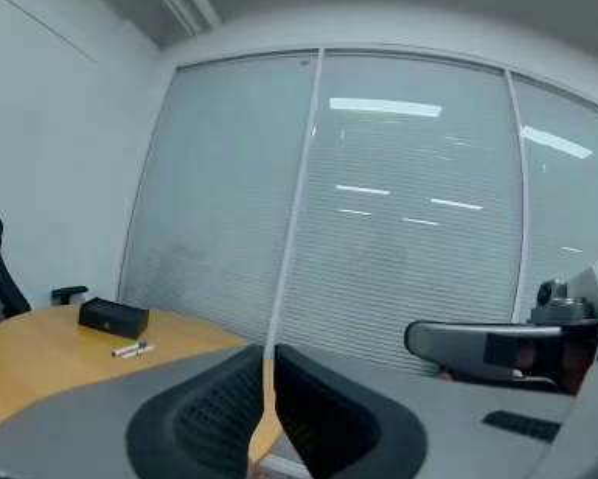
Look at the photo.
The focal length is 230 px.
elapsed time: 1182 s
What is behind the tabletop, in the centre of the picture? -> Glass panels with blinds
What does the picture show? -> A gripper is seen over a grey and wood-coloured surface in a room with white walls and large glass panels with blinds, with a black box and markers nearby.
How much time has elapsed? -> The elapsed time is 1182 s.
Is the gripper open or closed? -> The gripper is nearly closed, with only a narrow gap between its fingers.
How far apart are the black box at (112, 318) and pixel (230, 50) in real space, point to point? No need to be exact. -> ~1.8m
